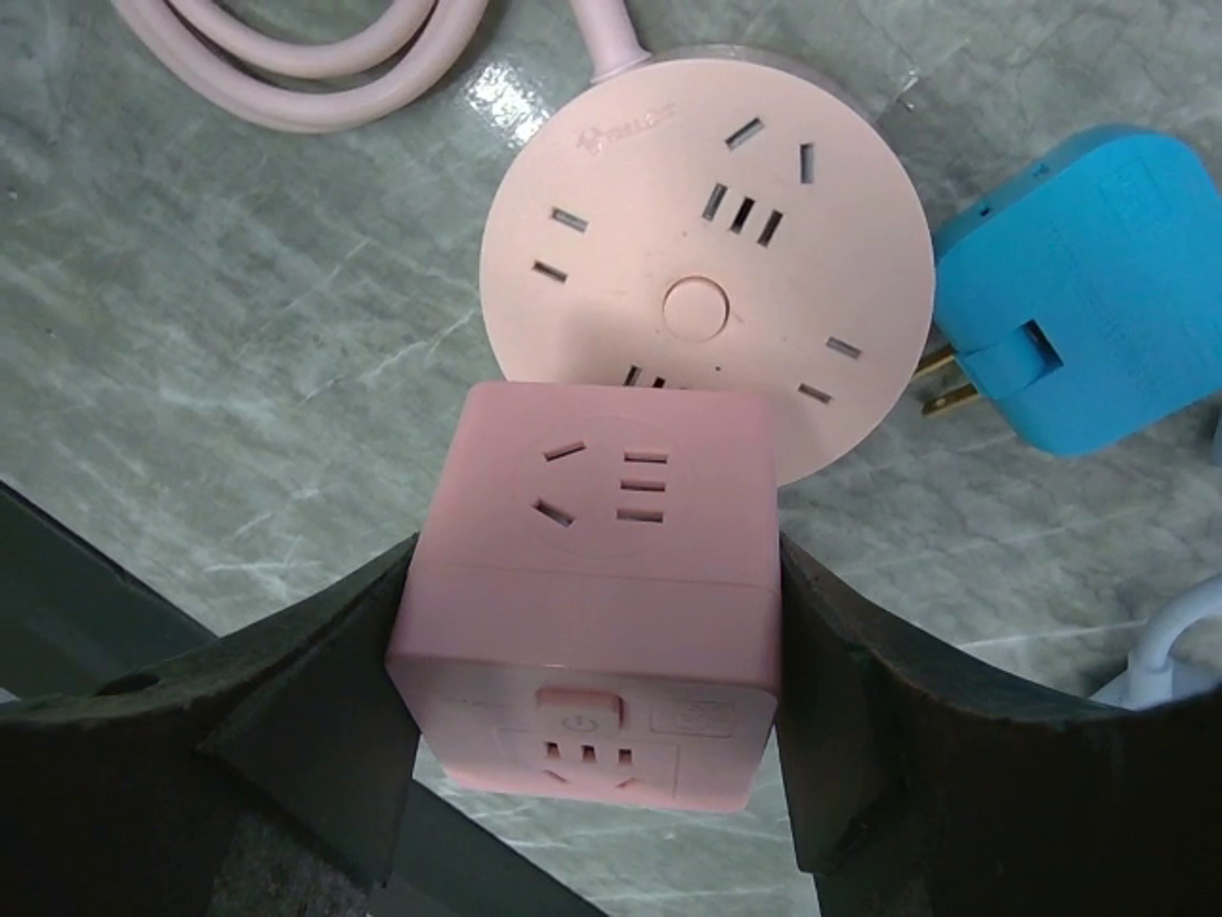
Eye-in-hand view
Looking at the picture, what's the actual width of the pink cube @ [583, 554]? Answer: Looks like 0.057 meters.
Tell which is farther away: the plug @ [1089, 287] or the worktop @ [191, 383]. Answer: That's the worktop.
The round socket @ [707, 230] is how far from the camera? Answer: Looks like 0.157 meters.
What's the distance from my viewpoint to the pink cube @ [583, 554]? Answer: Depth: 0.117 meters.
